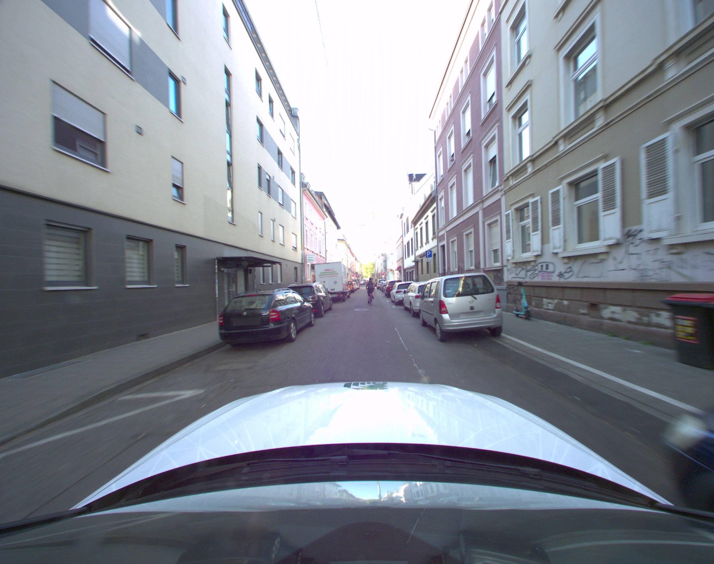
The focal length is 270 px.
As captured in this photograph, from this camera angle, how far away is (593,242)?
6.71 m

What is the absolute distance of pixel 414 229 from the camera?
3161cm

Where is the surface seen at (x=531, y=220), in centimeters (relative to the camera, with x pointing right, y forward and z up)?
(558, 880, 194)

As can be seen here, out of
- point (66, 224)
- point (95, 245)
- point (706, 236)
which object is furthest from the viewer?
point (95, 245)

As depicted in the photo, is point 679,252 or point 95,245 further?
point 95,245

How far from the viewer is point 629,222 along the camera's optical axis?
5.59 metres

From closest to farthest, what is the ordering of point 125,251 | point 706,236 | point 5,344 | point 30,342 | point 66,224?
point 706,236 → point 5,344 → point 30,342 → point 66,224 → point 125,251

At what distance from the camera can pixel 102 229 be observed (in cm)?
637

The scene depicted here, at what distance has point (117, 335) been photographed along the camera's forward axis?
672 centimetres

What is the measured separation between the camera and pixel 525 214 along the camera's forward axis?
32.8 feet

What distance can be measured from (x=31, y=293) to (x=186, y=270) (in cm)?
441

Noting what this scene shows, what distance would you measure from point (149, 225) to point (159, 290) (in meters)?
1.89

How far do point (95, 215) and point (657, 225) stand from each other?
38.7 ft

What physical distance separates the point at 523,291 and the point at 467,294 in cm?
357

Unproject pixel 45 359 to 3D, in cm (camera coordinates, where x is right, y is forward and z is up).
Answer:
(-620, 524, -153)

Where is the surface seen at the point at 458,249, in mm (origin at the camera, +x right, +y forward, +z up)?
(5861, 16176, 1832)

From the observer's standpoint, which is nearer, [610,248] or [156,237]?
[610,248]

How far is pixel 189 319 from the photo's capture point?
9.39m

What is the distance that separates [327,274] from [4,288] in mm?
16978

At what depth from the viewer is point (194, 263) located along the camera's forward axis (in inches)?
384

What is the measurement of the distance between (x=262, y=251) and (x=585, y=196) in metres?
15.1

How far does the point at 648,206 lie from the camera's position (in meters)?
5.13
